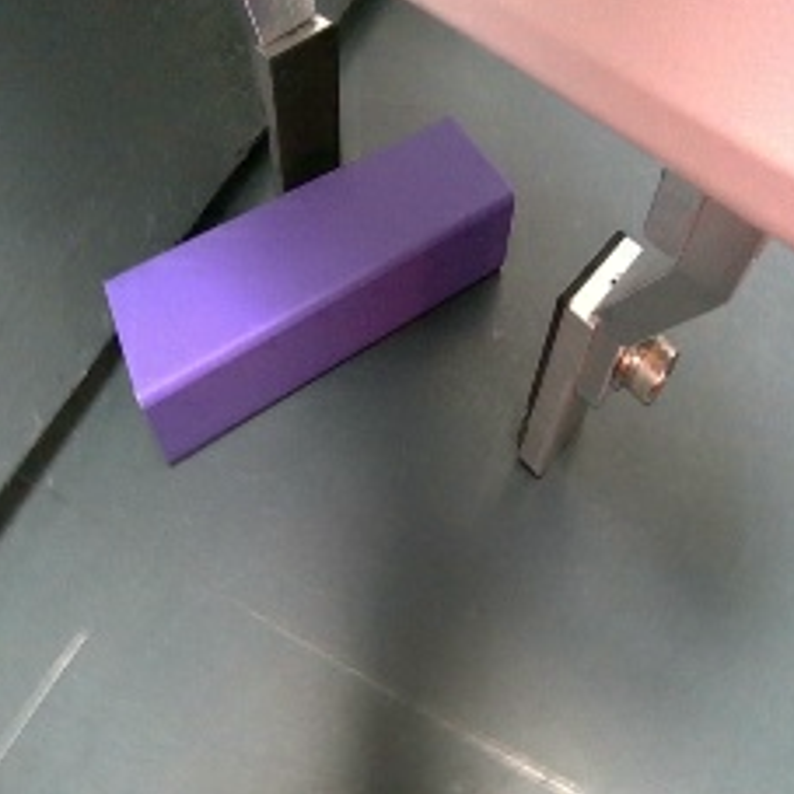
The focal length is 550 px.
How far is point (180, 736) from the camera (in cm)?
10.5
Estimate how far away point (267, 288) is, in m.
0.128
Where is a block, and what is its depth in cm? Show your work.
Position in the image: (215, 330)
Endpoints: (131, 378), (489, 164)
Size in the image = sqrt((489 - 131)**2 + (378 - 164)**2) = 417 px
Real size ~ 9.8 cm
Distance = focal length * real size / size in the image = 550 * 9.8 / 417 = 12.9 cm
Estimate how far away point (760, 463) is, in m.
0.130
